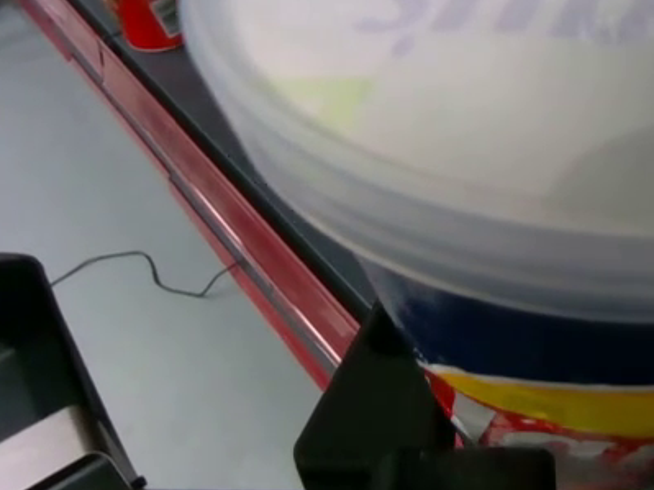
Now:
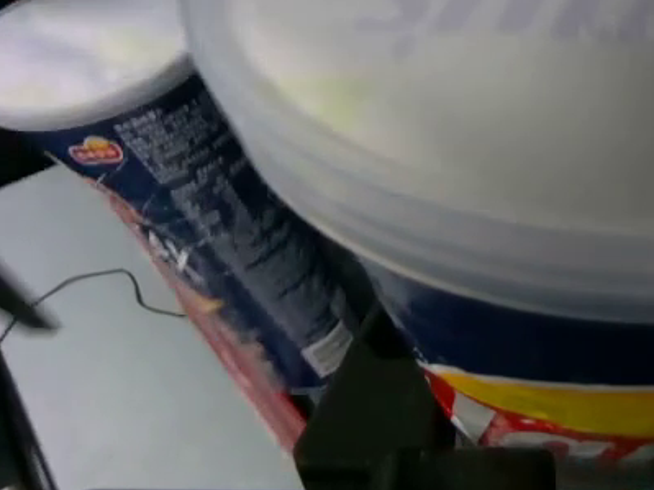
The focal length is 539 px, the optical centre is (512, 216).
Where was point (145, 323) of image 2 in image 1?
[162, 304]
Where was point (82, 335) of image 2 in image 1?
[102, 314]
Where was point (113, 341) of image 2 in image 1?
[132, 321]
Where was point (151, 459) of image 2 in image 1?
[171, 433]
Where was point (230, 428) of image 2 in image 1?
[247, 403]
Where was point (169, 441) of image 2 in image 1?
[188, 416]
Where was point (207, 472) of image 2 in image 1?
[225, 445]
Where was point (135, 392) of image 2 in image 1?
[154, 369]
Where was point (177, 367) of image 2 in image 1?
[195, 345]
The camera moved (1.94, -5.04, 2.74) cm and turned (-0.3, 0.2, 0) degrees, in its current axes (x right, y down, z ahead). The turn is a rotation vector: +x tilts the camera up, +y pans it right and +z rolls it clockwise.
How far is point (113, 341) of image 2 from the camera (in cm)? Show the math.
Match in image 1: (132, 321)
Lens distortion: small
Corrected for the turn = (132, 321) rotated by (0.3, -0.2, 0) degrees = (130, 318)
Shift in y = 318 - 341 = -23 px
Pixels from centre = 318 - 216 = 102 px
Depth = (focal length × move down - pixels from centre × move ahead) / shift = (539 × (-5.04) - 102 × 2.74) / (-23) = (-2716.56 - 279.48) / (-23) = -2996.04 / (-23) = 130.3 cm
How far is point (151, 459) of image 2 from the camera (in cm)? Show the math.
Match in image 1: (171, 433)
Lens distortion: small
Corrected for the turn = (171, 433) rotated by (0.3, -0.2, 0) degrees = (169, 430)
Shift in y = 430 - 459 = -29 px
Pixels from centre = 430 - 216 = 214 px
Depth = (focal length × move down - pixels from centre × move ahead) / shift = (539 × (-5.04) - 214 × 2.74) / (-29) = (-2716.56 - 586.36) / (-29) = -3302.92 / (-29) = 113.9 cm
